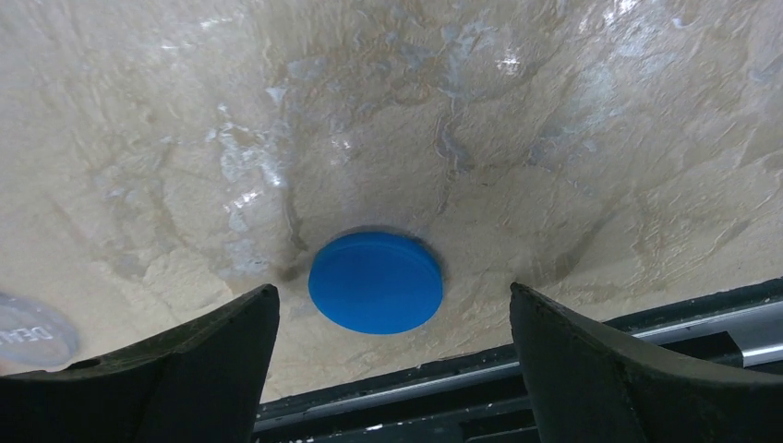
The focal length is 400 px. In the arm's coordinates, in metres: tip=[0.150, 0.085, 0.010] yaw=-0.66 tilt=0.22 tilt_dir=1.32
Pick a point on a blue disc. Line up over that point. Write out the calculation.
Blue disc: at (375, 281)
Where the gripper would land: (394, 294)
Gap right in the picture ≈ -0.007 m
Gap up in the picture ≈ 0.006 m
Picture right, in the arm's axes = (cos(yaw), sin(yaw)) = (cos(-0.66), sin(-0.66)) = (0.790, -0.613)
Picture up, in the arm's axes = (-sin(yaw), cos(yaw)) = (0.613, 0.790)
Move = gap right × picture right + gap up × picture up = -0.007 × (0.790, -0.613) + 0.006 × (0.613, 0.790) = (-0.002, 0.009) m
Goal = tip + move = (0.150, 0.085) + (-0.002, 0.009) = (0.148, 0.094) m
Distance to move = √((-0.002)² + 0.009²) = 0.009 m
Already lined up (within 0.02 m)? 0.009 < 0.02, so yes
